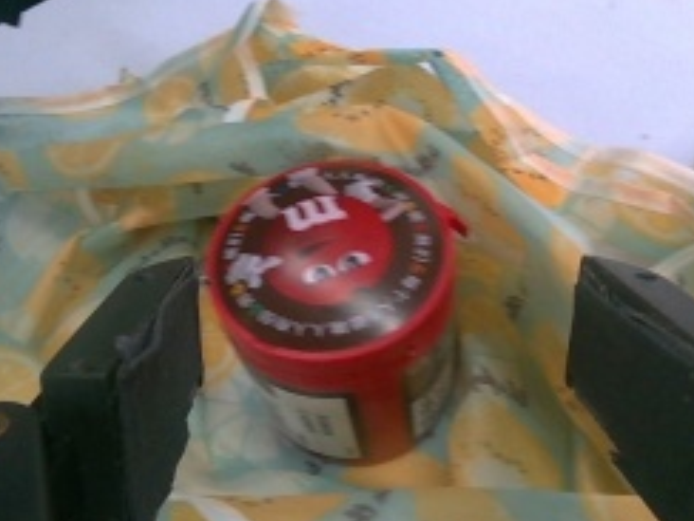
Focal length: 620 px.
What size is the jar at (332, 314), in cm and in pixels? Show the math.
Physical size: about 8.4 cm
Opposite edges: (327, 456), (339, 160)
Apparent size = sqrt((339 - 327)^2 + (456 - 160)^2) = 296 px
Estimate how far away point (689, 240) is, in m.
0.20
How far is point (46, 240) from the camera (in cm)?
25.4
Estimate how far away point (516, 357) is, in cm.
18.5
